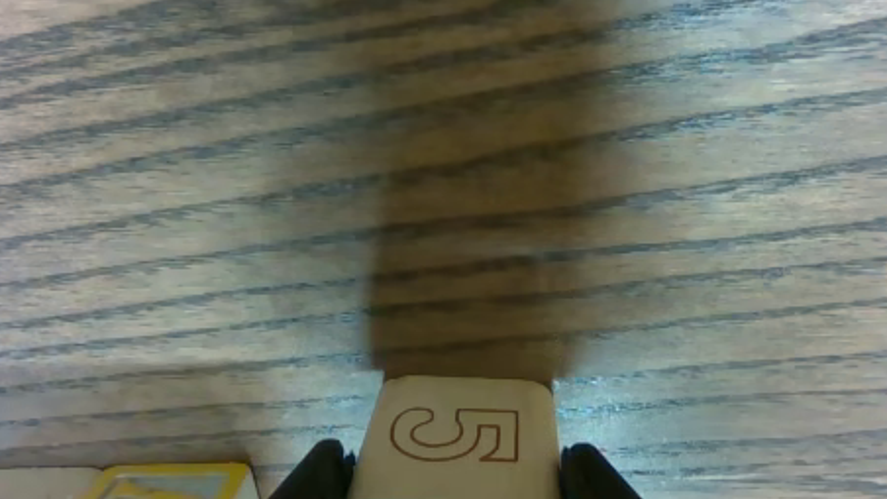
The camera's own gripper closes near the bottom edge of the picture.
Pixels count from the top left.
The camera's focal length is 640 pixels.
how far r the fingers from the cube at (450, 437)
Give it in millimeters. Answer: Roughly 6 millimeters.
